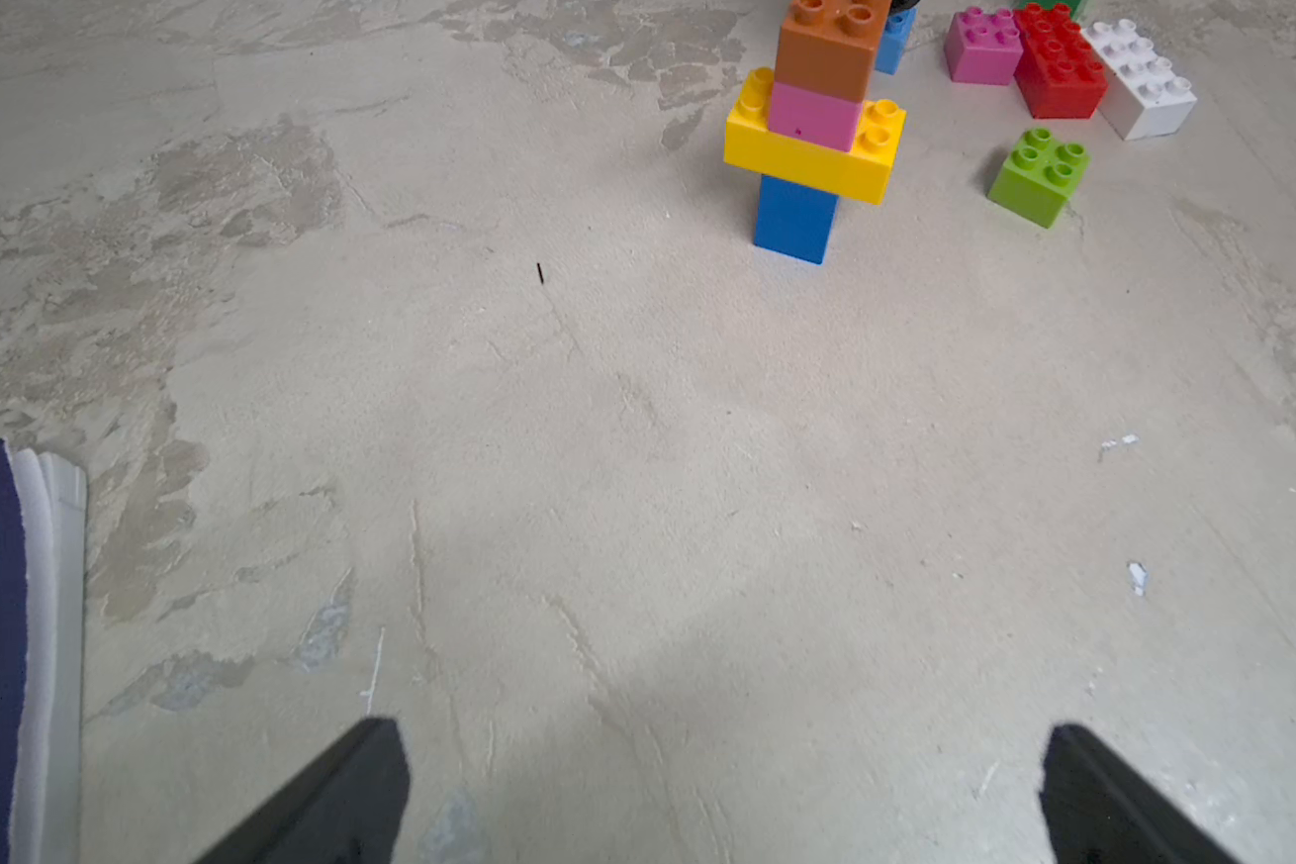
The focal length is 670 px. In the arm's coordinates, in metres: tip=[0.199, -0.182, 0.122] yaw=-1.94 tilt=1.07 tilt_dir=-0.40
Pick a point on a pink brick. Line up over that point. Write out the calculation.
Pink brick: pixel (984, 44)
Where the gripper would land: (713, 806)
Error right in the picture ≈ 0.137 m
Error up in the picture ≈ 0.315 m
Picture right, in the arm's axes = (cos(yaw), sin(yaw)) = (cos(-1.94), sin(-1.94)) = (-0.361, -0.933)
Picture up, in the arm's axes = (-sin(yaw), cos(yaw)) = (0.933, -0.361)
Move = error right × picture right + error up × picture up = 0.137 × (-0.361, -0.933) + 0.315 × (0.933, -0.361) = (0.244, -0.242) m
Target = tip + move = (0.199, -0.182) + (0.244, -0.242) = (0.443, -0.424) m
Distance to move = √(0.244² + (-0.242)²) = 0.344 m
Lined up to begin with (within 0.02 m)? 0.344 ≥ 0.02, so no
